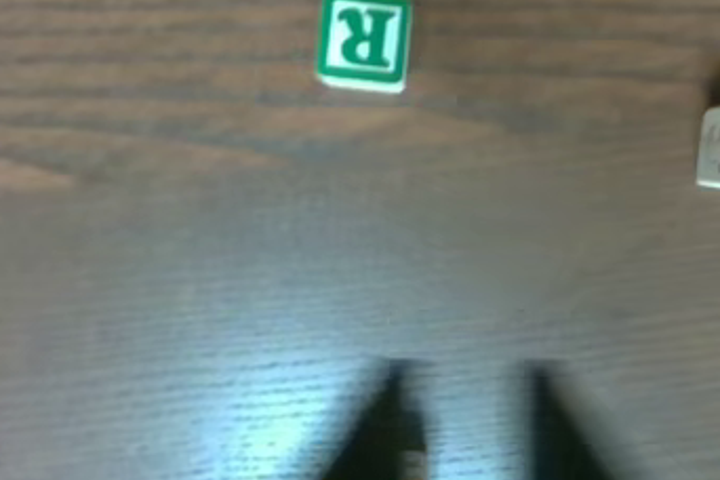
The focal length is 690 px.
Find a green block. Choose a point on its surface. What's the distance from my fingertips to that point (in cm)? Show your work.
Where the fingertips would meet: at (455, 392), depth ≈ 9.5 cm
Green block: at (365, 20), depth ≈ 22.9 cm
Ahead = object depth - fingertip depth = 22.9 - 9.5 = 13.4 cm
Right of the fingertips ≈ -3.1 cm
Down from the fingertips ≈ -7.7 cm
Total distance = sqrt(ahead^2 + right^2 + down^2) = sqrt(13.4^2 + (-3.1)^2 + (-7.7)^2) = 15.8 cm
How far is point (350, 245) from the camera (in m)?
0.258
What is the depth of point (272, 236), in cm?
25.6
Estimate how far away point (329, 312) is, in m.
0.257
